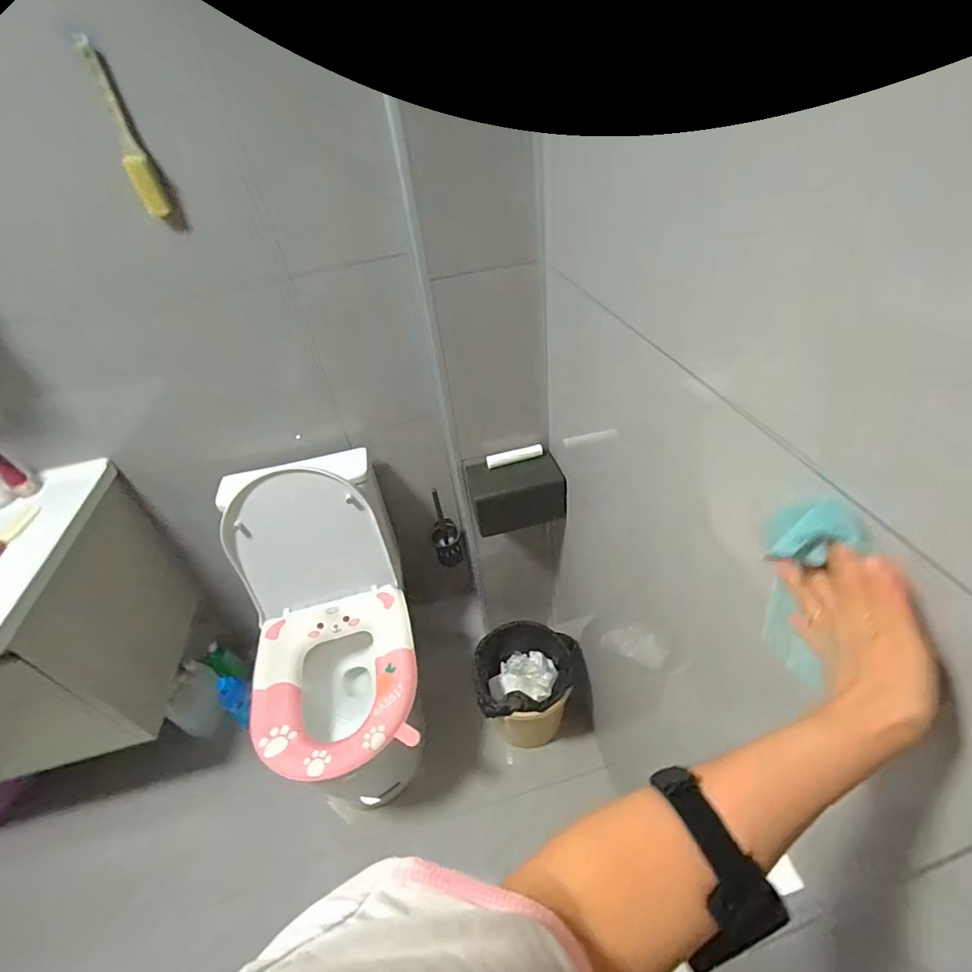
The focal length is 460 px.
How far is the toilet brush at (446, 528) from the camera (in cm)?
146.3
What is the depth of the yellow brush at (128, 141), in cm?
76.9
